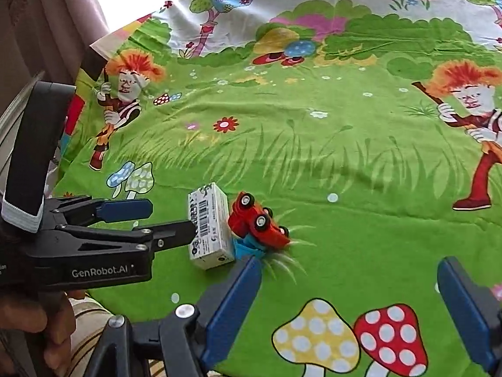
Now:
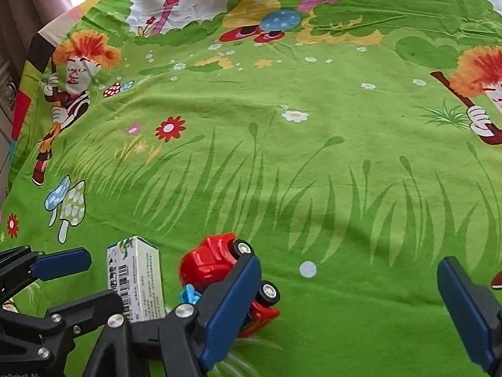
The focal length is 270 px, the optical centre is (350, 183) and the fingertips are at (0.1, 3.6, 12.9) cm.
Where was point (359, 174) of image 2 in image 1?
[363, 145]
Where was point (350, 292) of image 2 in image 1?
[359, 210]
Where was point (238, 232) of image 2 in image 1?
[286, 180]
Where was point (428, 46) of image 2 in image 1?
[411, 64]
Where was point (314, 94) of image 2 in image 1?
[330, 100]
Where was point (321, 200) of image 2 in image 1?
[339, 160]
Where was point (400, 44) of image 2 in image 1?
[390, 64]
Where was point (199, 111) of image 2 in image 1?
[247, 113]
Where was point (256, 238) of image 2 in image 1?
[298, 183]
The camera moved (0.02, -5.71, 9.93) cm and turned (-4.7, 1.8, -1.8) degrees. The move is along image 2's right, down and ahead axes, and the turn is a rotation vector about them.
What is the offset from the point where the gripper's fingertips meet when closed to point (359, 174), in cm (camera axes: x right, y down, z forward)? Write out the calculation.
Match in image 1: (363, 145)
Lens distortion: small
With the camera's turn undone = (363, 145) rotated by (4.7, -1.8, 1.8) degrees = (356, 122)
Parallax in y = 122 − 174 = -52 px
Pixels from centre = 122 − 183 = -61 px
Depth = (focal length × move down − pixels from centre × move ahead) ÷ parallax = (270 × (-5.71) − (-61) × 9.93) ÷ (-52) = (-1541.7 − (-605.73)) ÷ (-52) = -935.97 ÷ (-52) = 18.0 cm
Right of the camera = (x − centre x) × depth ÷ focal length = (359 − 350) × 18.0 ÷ 270 = 0.6 cm
Down from the camera = (y − centre y) × depth ÷ focal length = (174 − 183) × 18.0 ÷ 270 = -0.6 cm
Offset = (right, down, depth) − fingertips = (0.6, -0.6, 18.0) − (0.1, 3.6, 12.9) = (0.5, -4.2, 5.1) cm
If I closed now, would that point be between the fingertips? no
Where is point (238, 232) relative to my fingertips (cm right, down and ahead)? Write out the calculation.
Match in image 1: (286, 180)
Lens distortion: small
With the camera's turn undone = (286, 180) rotated by (4.7, -1.8, 1.8) degrees = (277, 155)
Parallax in y = 155 − 232 = -77 px
Pixels from centre = 155 − 183 = -28 px
Depth = (focal length × move down − pixels from centre × move ahead) ÷ parallax = (270 × (-5.71) − (-28) × 9.93) ÷ (-77) = (-1541.7 − (-278.04)) ÷ (-77) = -1263.66 ÷ (-77) = 16.4 cm
Right of the camera ≈ -7.3 cm
Down from the camera ≈ 3.2 cm
Offset = (right, down, depth) − fingertips = (-7.3, 3.2, 16.4) − (0.1, 3.6, 12.9) = (-7.4, -0.4, 3.5) cm
If I closed now, would that point be between the fingertips? no
